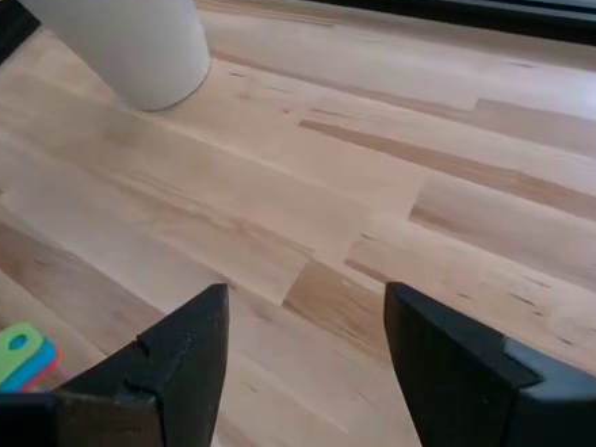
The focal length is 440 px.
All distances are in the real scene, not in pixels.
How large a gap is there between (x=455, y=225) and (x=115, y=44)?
0.28 m

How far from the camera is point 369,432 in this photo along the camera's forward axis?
240mm

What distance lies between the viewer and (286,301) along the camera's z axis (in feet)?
0.94

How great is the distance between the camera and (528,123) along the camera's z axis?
31.4 centimetres

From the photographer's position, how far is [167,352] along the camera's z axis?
6.8cm

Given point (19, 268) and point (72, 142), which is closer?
point (19, 268)

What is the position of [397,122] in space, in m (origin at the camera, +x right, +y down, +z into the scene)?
(0.075, -0.076, 0.338)

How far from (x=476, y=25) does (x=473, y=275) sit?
0.22 metres

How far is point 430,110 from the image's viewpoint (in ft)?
1.11

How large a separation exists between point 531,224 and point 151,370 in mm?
273

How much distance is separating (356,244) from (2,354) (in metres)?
0.23

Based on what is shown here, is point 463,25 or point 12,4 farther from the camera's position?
point 12,4

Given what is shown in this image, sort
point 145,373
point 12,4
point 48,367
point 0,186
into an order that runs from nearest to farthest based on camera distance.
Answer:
point 145,373 → point 48,367 → point 0,186 → point 12,4

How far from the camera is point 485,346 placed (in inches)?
2.87

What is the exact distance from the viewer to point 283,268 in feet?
0.98

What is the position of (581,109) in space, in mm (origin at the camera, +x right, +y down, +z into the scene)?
(192, -78, 311)

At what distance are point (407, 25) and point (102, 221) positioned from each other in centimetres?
30.9

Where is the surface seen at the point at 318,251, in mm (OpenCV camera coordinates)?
(14, 19, 300)

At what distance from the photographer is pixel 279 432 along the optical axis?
0.25 meters

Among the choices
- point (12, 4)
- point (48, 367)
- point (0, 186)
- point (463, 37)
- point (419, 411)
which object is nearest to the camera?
point (419, 411)

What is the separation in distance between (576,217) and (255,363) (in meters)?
0.21

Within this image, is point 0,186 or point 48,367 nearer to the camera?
point 48,367

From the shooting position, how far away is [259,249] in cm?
31.0
